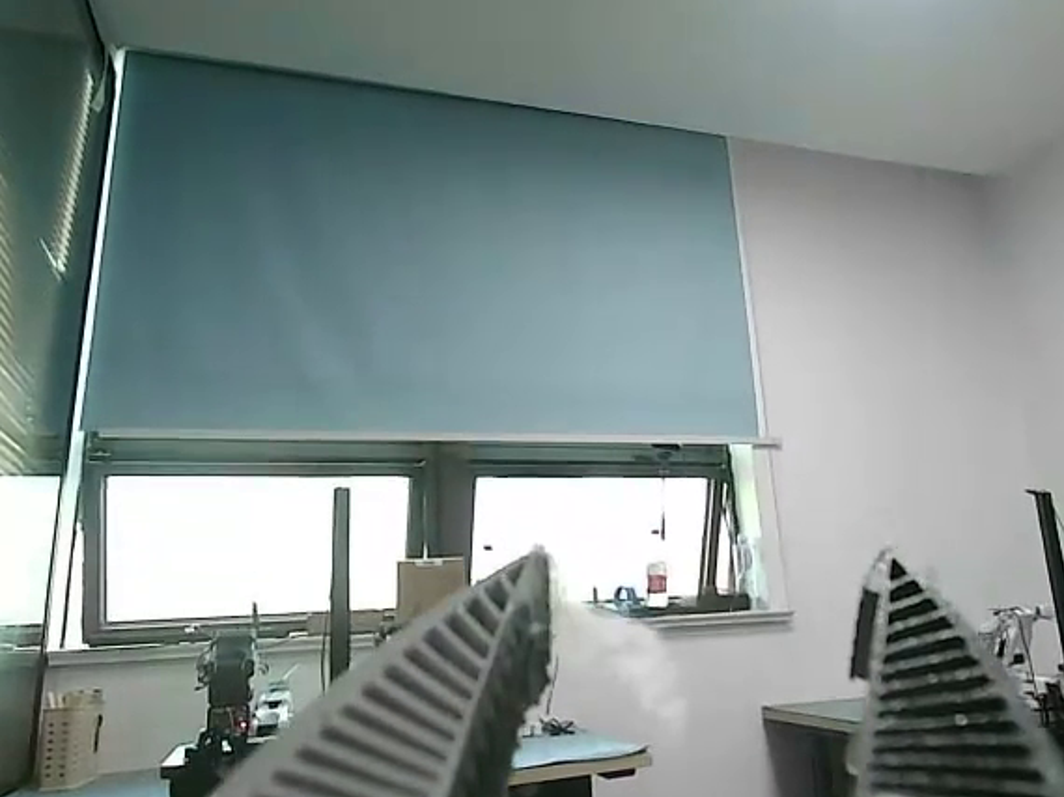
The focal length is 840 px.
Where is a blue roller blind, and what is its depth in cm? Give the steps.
Location: (413, 252)
Endpoints: (106, 241), (745, 318)
Size in pixels = sqrt((745 - 106)^2 + (318 - 241)^2) = 644 px
Actual size ≈ 146.4 cm
Distance from the camera = focal length * actual size / size in pixels = 840 * 146.4 / 644 = 191.0 cm
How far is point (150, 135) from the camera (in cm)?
181.1
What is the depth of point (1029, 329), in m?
2.425
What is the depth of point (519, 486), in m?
2.081
